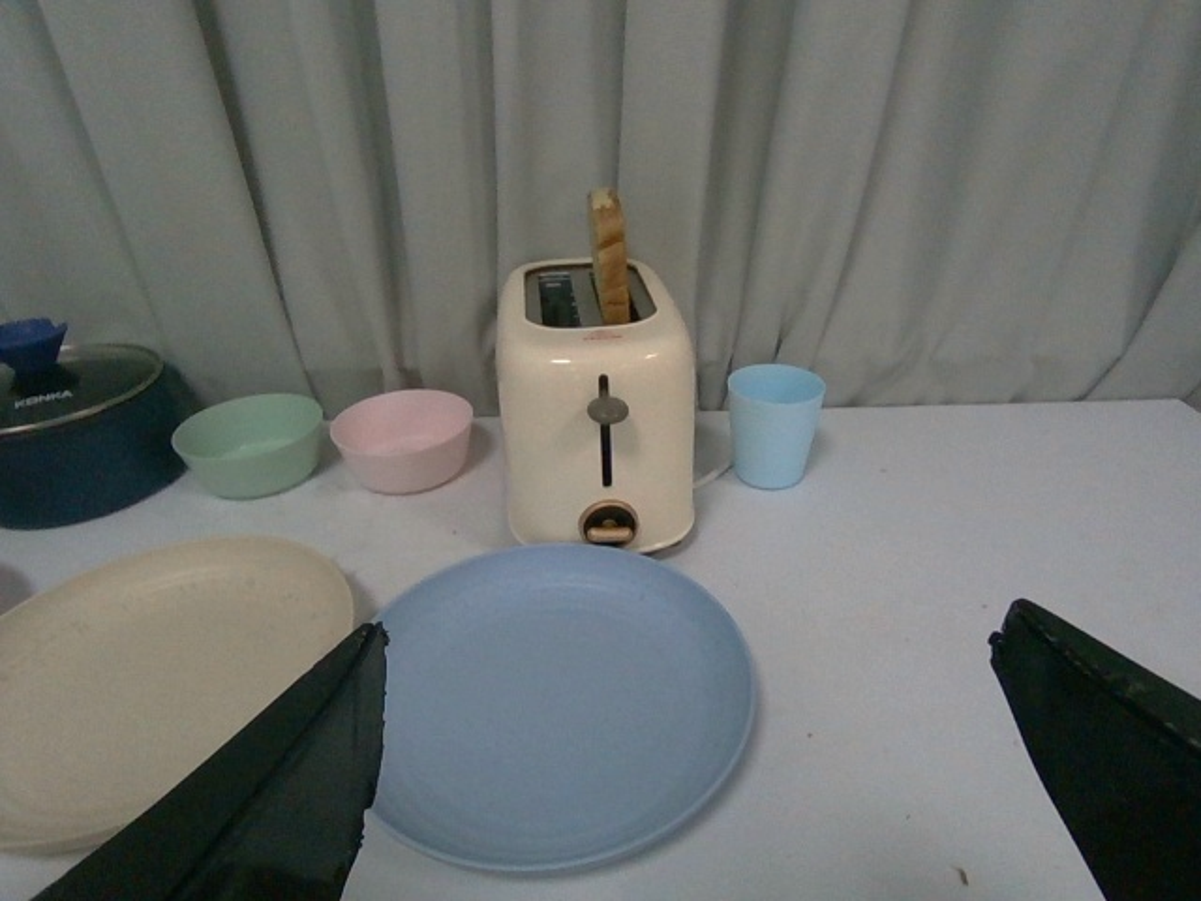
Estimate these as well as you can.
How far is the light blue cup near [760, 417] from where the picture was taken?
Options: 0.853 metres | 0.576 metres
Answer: 0.576 metres
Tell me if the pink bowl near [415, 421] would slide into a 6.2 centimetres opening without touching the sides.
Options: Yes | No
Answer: No
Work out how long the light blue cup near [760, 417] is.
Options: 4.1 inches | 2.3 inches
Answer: 4.1 inches
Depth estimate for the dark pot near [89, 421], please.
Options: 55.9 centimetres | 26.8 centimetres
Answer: 55.9 centimetres
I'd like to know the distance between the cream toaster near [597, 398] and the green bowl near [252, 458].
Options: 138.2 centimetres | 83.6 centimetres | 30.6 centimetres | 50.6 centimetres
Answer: 30.6 centimetres
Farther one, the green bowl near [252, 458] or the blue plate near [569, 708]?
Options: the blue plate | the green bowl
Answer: the green bowl
